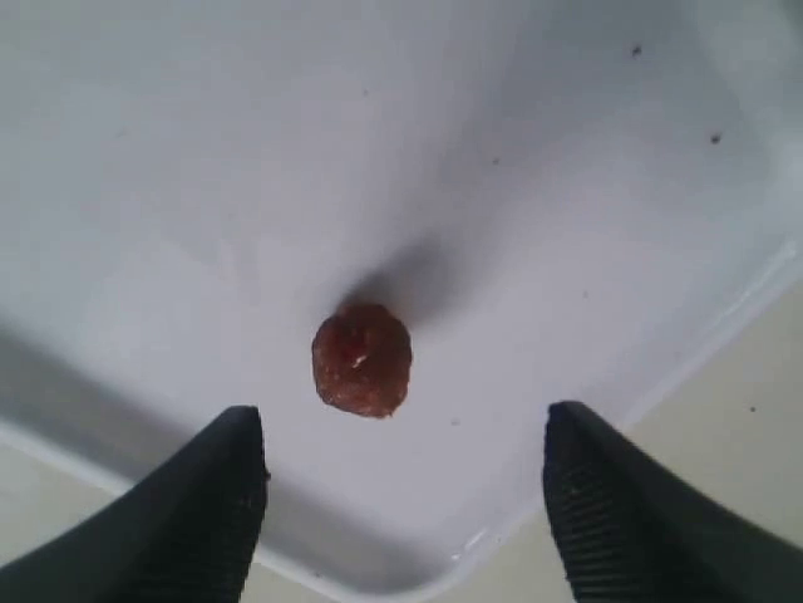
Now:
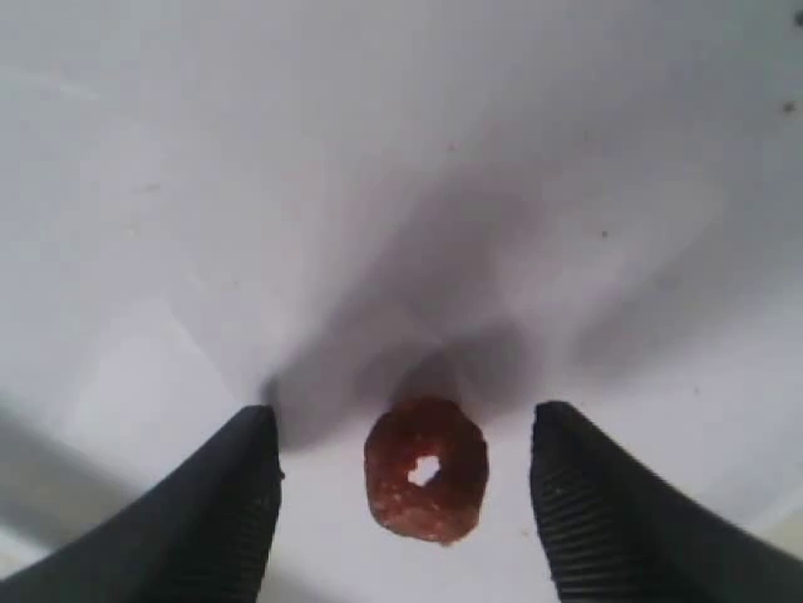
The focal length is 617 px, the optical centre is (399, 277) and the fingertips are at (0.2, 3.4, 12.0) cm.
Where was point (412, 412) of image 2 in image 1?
[349, 314]
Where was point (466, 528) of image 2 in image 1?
[395, 402]
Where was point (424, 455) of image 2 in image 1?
[358, 344]
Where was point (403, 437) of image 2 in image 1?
[342, 333]
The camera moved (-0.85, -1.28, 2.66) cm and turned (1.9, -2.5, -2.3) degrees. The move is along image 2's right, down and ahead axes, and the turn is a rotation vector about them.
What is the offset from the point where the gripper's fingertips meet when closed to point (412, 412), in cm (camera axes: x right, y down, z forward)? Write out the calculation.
Match in image 1: (349, 314)
Lens distortion: small
Without the rotation = (349, 314) rotated by (-1.9, 2.5, 2.3) degrees = (374, 333)
Parallax in y = 333 - 412 = -79 px
Pixels from centre = 333 - 277 = 56 px
Depth = (focal length * move down - pixels from centre * move ahead) / parallax = (617 * (-1.28) - 56 * 2.66) / (-79) = (-789.76 - 148.96) / (-79) = -938.72 / (-79) = 11.9 cm
Right of the camera = (x - centre x) * depth / focal length = (412 - 399) * 11.9 / 617 = 0.3 cm
Down from the camera = (y - centre y) * depth / focal length = (412 - 277) * 11.9 / 617 = 2.6 cm
Offset = (right, down, depth) - fingertips = (0.3, 2.6, 11.9) - (0.2, 3.4, 12.0) = (0.1, -0.8, -0.1) cm
Would the fingertips close on that exact spot? yes
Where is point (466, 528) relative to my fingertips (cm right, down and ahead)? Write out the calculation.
Match in image 1: (395, 402)
Lens distortion: small
Without the rotation = (395, 402) rotated by (-1.9, 2.5, 2.3) degrees = (417, 424)
Parallax in y = 424 - 528 = -104 px
Pixels from centre = 424 - 277 = 147 px
Depth = (focal length * move down - pixels from centre * move ahead) / parallax = (617 * (-1.28) - 147 * 2.66) / (-104) = (-789.76 - 391.02) / (-104) = -1180.78 / (-104) = 11.4 cm
Right of the camera = (x - centre x) * depth / focal length = (466 - 399) * 11.4 / 617 = 1.2 cm
Down from the camera = (y - centre y) * depth / focal length = (528 - 277) * 11.4 / 617 = 4.6 cm
Offset = (right, down, depth) - fingertips = (1.2, 4.6, 11.4) - (0.2, 3.4, 12.0) = (1.0, 1.2, -0.6) cm
Would the fingertips close on that exact spot? yes
